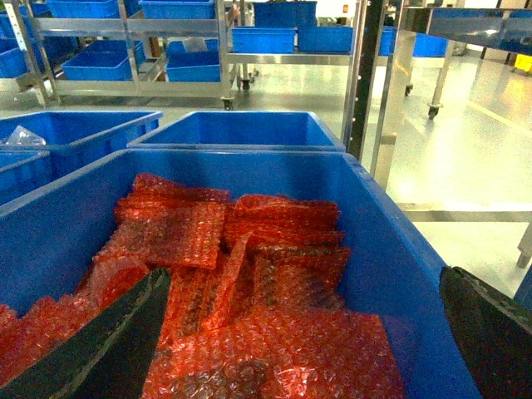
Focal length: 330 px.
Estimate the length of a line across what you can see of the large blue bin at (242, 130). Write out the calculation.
Actual size ≈ 34.6 cm
Edge pixels: (155, 130), (332, 132)
Size in pixels = √((332 − 155)² + (132 − 130)²) = 177 px
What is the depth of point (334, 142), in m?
0.570
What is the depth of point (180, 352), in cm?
23.7
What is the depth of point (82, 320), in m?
0.268
